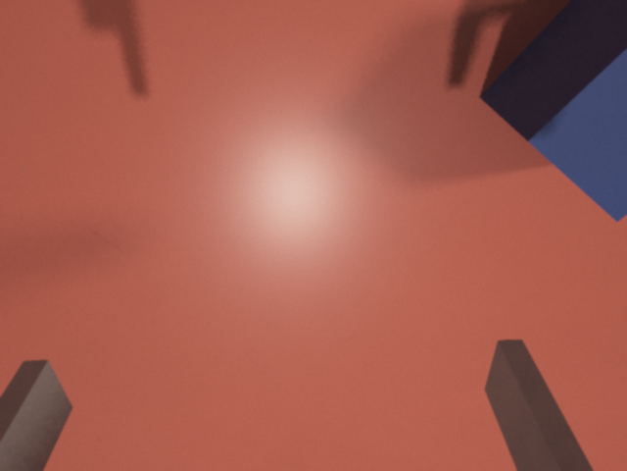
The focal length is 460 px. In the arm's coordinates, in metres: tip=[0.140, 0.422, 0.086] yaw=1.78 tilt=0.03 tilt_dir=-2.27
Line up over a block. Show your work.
Block: at (574, 98)
Where the gripper would land: (289, 193)
Offset right in the image: about 0.082 m
Offset up in the image: about 0.048 m
Image right, in the arm's axes = (cos(yaw), sin(yaw)) = (cos(1.78), sin(1.78)) = (-0.208, 0.978)
Image up, in the arm's axes = (-sin(yaw), cos(yaw)) = (-0.978, -0.208)
Move = offset right * image right + offset up * image up = 0.082 * (-0.208, 0.978) + 0.048 * (-0.978, -0.208) = (-0.064, 0.070) m
Goal = tip + move = (0.140, 0.422) + (-0.064, 0.070) = (0.076, 0.492) m
Length of the move = sqrt((-0.064)^2 + 0.070^2) = 0.095 m
Lined up before moving (within 0.02 m)? 0.095 >= 0.02, so no
